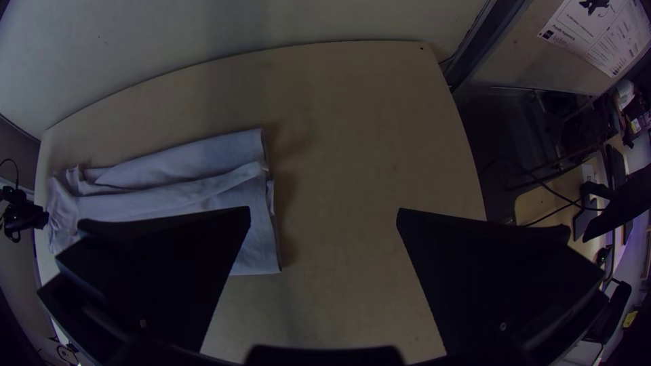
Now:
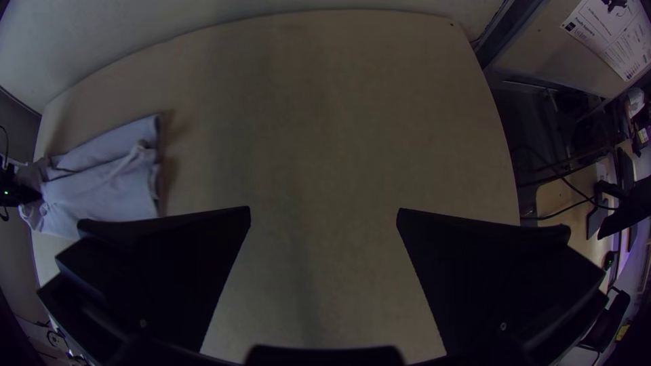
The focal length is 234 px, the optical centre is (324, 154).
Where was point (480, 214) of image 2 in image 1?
hidden
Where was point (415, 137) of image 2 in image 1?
[380, 166]
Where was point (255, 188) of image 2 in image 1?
hidden
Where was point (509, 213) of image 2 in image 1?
hidden
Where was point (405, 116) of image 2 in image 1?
[371, 146]
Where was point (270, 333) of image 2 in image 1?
[260, 339]
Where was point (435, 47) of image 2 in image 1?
[403, 74]
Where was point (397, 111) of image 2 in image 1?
[363, 142]
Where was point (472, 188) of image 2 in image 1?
[437, 209]
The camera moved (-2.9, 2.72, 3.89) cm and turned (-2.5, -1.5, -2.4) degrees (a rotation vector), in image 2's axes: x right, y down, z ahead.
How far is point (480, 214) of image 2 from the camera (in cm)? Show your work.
In image 1: hidden, so can't triangulate
Depth ≈ 25.3 cm
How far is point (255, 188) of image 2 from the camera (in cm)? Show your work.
In image 1: hidden, so can't triangulate
Depth ≈ 26.0 cm
